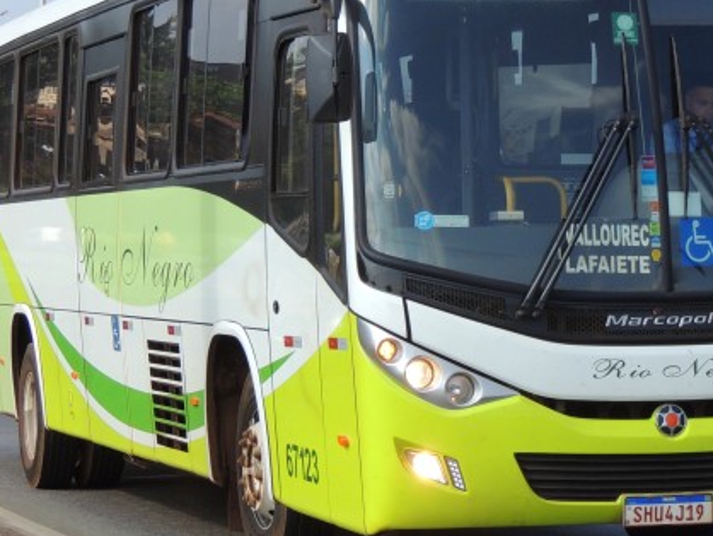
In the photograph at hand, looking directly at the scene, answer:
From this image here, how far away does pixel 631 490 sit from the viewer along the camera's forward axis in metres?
9.25

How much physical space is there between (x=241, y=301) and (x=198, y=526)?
2.92 m

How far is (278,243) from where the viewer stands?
10477mm

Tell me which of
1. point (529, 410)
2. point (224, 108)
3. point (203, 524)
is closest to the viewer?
point (529, 410)

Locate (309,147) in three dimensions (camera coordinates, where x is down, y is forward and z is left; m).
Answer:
(-0.55, 9.99, 0.21)

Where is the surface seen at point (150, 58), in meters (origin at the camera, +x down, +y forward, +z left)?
(-1.26, 13.24, 1.24)

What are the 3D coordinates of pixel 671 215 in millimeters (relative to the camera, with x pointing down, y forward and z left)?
(-223, 9357, -1349)

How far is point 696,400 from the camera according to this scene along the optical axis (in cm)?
929

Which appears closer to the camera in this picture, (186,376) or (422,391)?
(422,391)

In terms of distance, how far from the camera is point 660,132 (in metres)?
9.44

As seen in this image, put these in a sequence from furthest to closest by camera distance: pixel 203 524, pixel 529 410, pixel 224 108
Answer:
pixel 203 524 → pixel 224 108 → pixel 529 410

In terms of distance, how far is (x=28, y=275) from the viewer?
16349mm

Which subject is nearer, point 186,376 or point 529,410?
point 529,410

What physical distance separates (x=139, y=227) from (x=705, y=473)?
4.95 m

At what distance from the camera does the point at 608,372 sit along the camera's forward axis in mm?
9214

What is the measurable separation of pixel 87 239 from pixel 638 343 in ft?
19.8

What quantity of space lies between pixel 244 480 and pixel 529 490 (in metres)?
2.31

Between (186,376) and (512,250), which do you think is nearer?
(512,250)

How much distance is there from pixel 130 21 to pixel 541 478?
556 cm

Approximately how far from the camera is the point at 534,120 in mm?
9483

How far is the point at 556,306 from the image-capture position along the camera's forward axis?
9243 mm

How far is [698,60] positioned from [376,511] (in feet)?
8.01

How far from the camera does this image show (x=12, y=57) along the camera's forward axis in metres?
17.3
